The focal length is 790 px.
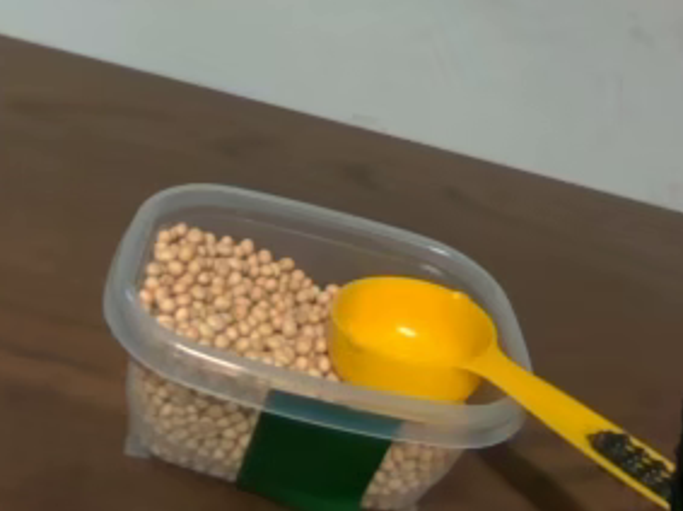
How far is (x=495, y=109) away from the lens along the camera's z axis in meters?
0.630

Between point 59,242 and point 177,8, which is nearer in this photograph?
point 59,242

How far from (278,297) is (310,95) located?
33.0 centimetres

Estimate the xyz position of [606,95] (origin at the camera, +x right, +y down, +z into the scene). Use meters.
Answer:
(0.207, -0.127, 0.630)

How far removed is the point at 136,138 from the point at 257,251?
20.5 centimetres

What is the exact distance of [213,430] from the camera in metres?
0.277

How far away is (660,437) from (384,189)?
23.3 cm

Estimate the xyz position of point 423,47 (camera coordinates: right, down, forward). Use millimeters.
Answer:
(62, -160, 598)

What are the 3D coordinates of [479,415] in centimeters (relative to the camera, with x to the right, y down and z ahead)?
(4.5, 5.3, 26.8)

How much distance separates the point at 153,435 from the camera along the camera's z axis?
288 millimetres

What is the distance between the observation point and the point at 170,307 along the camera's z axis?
27.7cm

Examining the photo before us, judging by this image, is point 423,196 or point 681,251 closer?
point 423,196

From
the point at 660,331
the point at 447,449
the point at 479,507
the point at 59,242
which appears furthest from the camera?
the point at 660,331

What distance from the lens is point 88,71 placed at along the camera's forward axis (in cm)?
56.3

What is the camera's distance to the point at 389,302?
1.084 feet

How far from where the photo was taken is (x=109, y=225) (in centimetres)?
41.5

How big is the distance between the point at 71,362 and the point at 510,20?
0.421 m

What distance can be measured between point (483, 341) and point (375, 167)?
281mm

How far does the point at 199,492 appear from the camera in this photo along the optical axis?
29.6 centimetres

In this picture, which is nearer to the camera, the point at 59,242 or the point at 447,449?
the point at 447,449

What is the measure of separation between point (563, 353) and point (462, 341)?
157mm

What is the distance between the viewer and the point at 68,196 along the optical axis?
1.404 feet

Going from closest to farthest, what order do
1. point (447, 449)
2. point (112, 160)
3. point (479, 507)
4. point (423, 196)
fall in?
point (447, 449) → point (479, 507) → point (112, 160) → point (423, 196)
